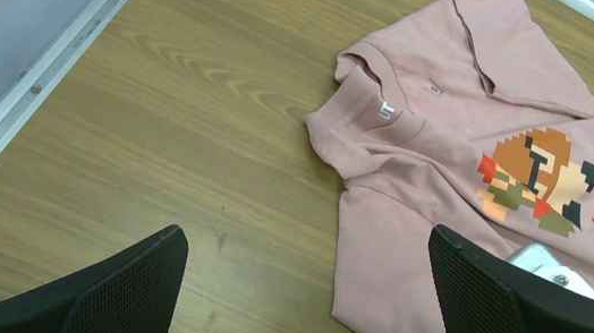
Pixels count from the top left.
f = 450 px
Tell me the sideways distance I'd have to cover to line up with the pink cloth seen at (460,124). Measure in inches. Reply in plain English.
Relative to the jaws, the side-to-side position of the pink cloth is 5.5 inches right.
Robot, how far forward along the tool axis is the pink cloth from your fingertips (inches)? Reply in plain English.
The along-axis distance from the fingertips to the pink cloth works out to 9.3 inches.
